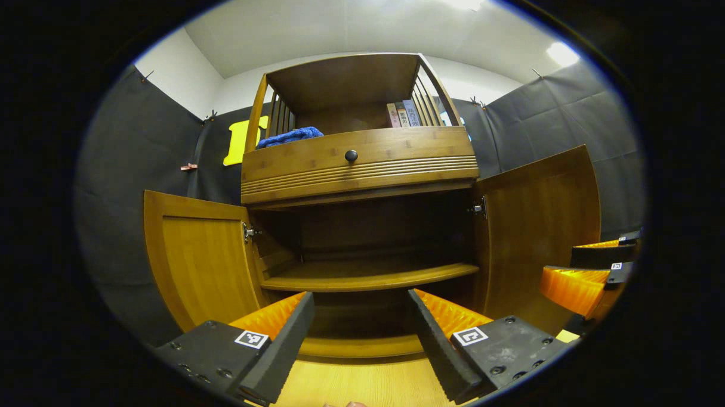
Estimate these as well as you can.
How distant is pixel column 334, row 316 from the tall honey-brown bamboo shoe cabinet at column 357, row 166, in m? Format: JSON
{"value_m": 0.726}
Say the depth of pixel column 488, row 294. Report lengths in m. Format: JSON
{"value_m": 0.312}
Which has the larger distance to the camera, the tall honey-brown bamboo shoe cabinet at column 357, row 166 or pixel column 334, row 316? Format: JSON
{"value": "pixel column 334, row 316"}
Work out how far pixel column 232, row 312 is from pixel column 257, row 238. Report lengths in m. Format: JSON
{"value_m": 0.246}
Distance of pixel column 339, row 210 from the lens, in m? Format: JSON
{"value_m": 0.776}
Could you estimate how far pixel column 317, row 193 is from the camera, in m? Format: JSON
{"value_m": 0.403}
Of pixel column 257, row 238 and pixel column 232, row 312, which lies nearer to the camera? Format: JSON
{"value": "pixel column 232, row 312"}
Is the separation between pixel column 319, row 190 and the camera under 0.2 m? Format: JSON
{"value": false}
